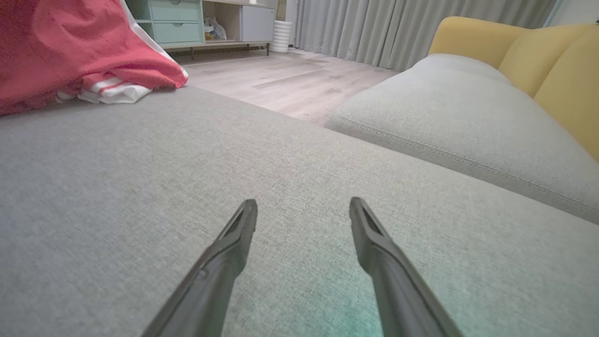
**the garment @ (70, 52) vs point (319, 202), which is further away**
The garment @ (70, 52)

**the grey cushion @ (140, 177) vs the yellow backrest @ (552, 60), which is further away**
The yellow backrest

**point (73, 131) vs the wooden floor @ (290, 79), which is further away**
The wooden floor @ (290, 79)

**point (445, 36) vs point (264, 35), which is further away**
Point (264, 35)

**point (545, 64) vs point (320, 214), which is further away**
Point (545, 64)

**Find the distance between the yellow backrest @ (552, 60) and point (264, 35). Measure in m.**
2.520 metres

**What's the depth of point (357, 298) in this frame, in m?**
0.109 metres

